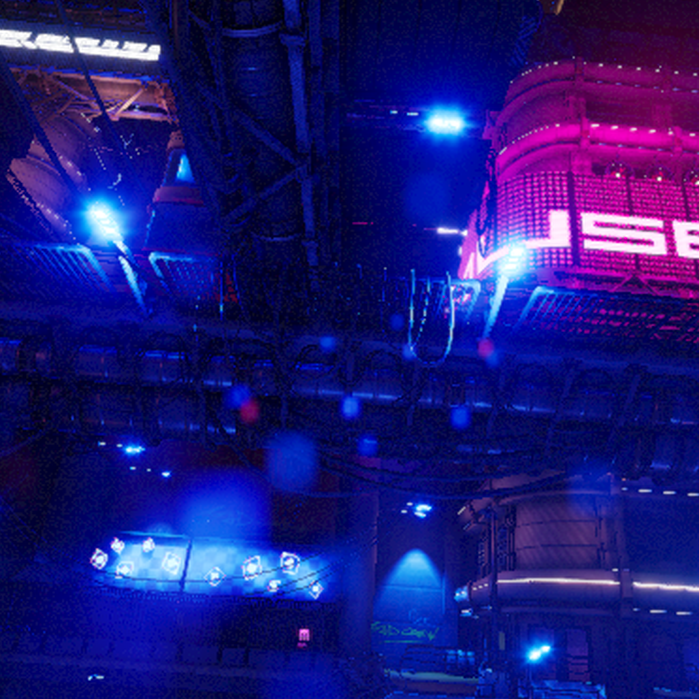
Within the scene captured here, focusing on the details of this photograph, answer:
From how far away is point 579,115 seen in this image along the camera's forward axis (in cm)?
3383

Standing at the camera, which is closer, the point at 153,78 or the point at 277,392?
the point at 277,392

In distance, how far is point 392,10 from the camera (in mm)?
13885

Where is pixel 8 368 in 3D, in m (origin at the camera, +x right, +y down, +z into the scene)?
(-7.88, 0.48, 14.52)

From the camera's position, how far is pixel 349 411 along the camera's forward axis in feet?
47.7

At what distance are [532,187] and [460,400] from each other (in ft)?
64.2

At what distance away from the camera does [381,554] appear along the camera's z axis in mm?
36323

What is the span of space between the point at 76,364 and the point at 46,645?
47.0ft

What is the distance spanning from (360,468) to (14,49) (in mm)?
43678

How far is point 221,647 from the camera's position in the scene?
22617 mm

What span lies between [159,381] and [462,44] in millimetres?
10713

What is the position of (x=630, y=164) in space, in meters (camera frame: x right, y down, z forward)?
(15.49, -10.07, 32.70)

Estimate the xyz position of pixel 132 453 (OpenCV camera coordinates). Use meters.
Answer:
(-11.56, 5.67, 33.01)

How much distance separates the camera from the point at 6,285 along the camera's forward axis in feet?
45.8

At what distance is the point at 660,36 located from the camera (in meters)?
42.7

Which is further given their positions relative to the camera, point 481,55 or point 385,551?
point 385,551

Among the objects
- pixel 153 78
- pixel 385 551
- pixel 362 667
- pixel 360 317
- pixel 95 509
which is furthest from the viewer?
pixel 153 78

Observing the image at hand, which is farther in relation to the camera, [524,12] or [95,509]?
[95,509]

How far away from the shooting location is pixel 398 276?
11.5m

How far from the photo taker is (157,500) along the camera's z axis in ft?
105

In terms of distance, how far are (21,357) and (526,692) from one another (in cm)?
1555

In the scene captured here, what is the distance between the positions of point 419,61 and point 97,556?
1059 inches

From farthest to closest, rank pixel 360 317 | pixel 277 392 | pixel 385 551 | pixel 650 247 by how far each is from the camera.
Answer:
pixel 385 551 → pixel 650 247 → pixel 277 392 → pixel 360 317
